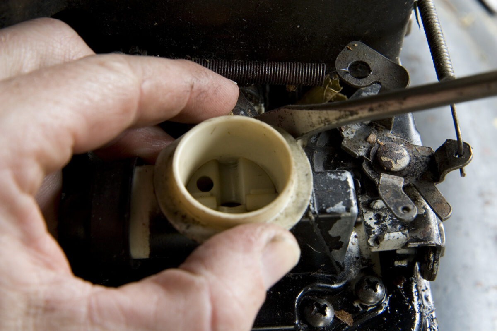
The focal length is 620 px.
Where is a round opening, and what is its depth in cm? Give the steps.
Pixel: (234, 167)
Endpoints: (173, 159), (293, 174)
Apparent size = √((293 − 173)² + (174 − 159)²) = 121 px
True size ≈ 3.6 cm
Distance = focal length × true size / apparent size = 620 × 3.6 / 121 = 18.4 cm
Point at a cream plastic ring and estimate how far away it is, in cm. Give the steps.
Pixel: (228, 148)
Endpoints: (154, 182), (309, 166)
Apparent size = √((309 − 154)² + (182 − 166)²) = 156 px
True size ≈ 4.4 cm
Distance = focal length × true size / apparent size = 620 × 4.4 / 156 = 17.5 cm
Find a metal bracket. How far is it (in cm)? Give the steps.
Pixel: (369, 68)
Endpoints: (337, 57), (408, 81)
Apparent size = √((408 − 337)² + (81 − 57)²) = 75 px
True size ≈ 2.6 cm
Distance = focal length × true size / apparent size = 620 × 2.6 / 75 = 21.5 cm
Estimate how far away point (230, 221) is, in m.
0.166
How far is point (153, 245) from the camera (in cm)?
18.0
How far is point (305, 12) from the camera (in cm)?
21.1
